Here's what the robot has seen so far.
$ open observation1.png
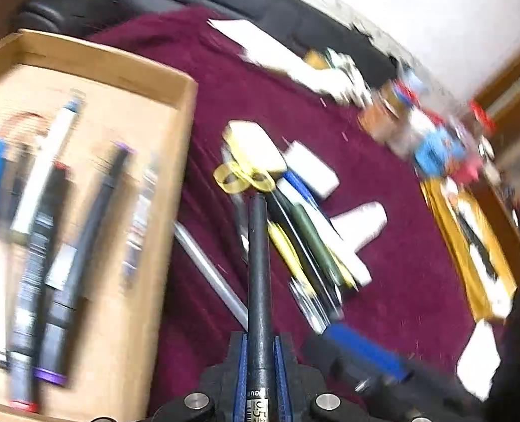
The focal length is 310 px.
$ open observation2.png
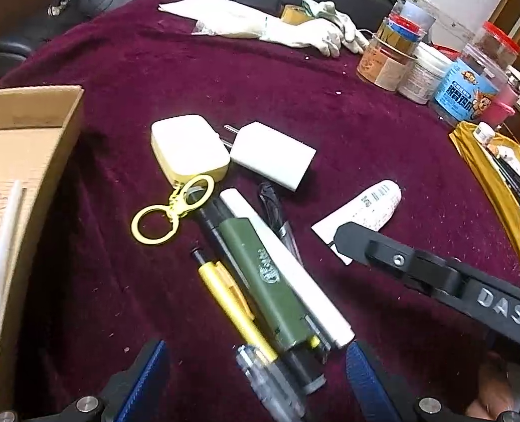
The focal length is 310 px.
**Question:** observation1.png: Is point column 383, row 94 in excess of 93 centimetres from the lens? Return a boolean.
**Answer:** false

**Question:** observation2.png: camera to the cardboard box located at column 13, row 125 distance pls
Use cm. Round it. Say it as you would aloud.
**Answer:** twenty centimetres

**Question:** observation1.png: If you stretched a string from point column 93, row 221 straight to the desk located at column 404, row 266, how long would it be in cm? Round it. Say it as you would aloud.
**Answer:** thirty-six centimetres

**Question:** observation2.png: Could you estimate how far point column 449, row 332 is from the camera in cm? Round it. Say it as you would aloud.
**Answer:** twenty centimetres

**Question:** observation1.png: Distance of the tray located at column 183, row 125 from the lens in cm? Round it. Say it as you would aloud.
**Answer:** twenty-three centimetres

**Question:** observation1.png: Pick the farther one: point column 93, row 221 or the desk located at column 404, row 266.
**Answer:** the desk located at column 404, row 266

